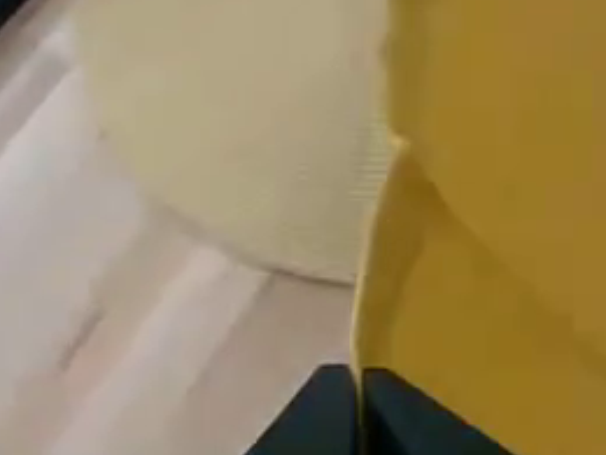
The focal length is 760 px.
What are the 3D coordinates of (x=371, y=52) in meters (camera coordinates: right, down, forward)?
(0.039, -0.099, 0.438)

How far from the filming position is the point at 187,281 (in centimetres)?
38.5

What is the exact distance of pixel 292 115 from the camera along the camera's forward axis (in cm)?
42.2

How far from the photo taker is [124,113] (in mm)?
426

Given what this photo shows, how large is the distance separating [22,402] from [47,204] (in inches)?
4.23

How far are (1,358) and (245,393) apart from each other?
0.125 m

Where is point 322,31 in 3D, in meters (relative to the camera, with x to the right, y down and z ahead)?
(0.011, -0.113, 0.445)

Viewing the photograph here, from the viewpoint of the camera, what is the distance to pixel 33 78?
0.438 metres

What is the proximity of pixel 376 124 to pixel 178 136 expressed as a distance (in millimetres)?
109

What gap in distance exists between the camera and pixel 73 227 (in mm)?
399

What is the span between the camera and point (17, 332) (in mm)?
377

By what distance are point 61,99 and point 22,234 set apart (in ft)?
0.278

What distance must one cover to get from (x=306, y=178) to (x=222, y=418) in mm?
134

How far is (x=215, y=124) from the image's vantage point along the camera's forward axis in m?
0.422

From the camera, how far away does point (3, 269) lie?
391mm

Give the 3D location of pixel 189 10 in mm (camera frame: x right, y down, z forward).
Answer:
(-67, -128, 453)

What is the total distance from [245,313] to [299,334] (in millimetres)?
29

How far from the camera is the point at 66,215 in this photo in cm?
40.3
